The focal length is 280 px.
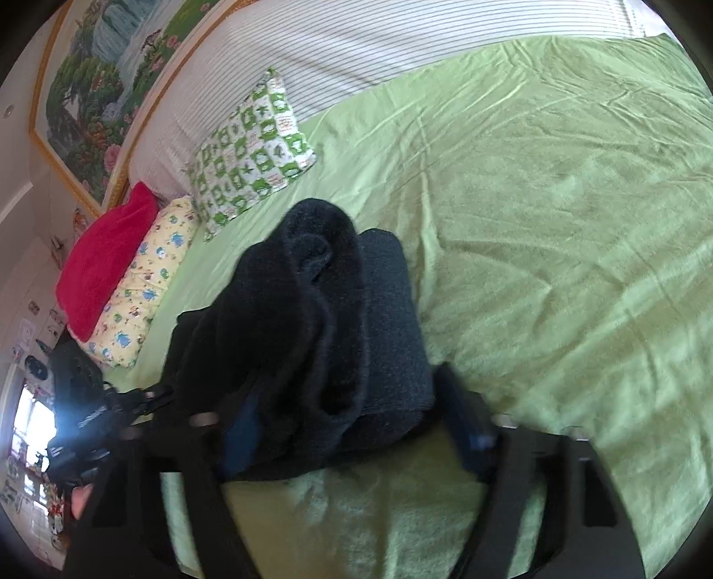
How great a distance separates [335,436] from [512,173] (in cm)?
19.7

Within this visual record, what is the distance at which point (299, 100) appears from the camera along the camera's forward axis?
0.421 m

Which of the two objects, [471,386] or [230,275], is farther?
[230,275]

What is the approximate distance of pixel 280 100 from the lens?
39.9 centimetres

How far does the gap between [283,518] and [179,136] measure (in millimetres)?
728

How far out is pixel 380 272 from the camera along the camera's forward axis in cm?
13.8

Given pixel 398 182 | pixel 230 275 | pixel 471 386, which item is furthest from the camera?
pixel 230 275

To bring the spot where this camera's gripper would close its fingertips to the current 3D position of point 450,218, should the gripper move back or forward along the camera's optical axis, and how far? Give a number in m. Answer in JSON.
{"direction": "forward", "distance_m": 0.049}

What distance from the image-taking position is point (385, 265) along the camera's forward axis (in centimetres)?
14.4

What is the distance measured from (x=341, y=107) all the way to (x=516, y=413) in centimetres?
50.3

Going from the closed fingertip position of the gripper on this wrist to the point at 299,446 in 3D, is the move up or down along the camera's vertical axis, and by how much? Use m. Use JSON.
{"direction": "down", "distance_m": 0.026}

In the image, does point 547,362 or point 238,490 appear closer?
point 547,362

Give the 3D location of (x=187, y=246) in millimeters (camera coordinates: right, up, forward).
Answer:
(-446, 124, 629)

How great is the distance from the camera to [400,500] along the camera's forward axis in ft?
0.296

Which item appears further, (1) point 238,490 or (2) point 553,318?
(1) point 238,490

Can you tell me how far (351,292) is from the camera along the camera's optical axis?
11.9 centimetres

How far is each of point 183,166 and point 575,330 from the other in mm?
778

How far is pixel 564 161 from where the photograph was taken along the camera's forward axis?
0.133 meters

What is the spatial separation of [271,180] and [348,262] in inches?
15.95

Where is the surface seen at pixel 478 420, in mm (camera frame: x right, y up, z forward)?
(39, -40, 74)

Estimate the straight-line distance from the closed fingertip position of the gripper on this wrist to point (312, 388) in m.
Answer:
0.037

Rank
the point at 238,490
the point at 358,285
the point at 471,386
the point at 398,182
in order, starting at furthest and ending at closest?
the point at 398,182, the point at 238,490, the point at 358,285, the point at 471,386

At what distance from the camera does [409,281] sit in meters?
0.153

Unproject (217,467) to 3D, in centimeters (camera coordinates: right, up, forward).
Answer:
(-3.9, -5.0, 6.0)

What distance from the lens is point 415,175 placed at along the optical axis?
0.253 meters

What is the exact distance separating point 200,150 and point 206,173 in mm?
71

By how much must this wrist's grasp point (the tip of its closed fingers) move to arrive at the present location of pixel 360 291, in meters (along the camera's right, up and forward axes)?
(0.001, 0.037, -0.010)
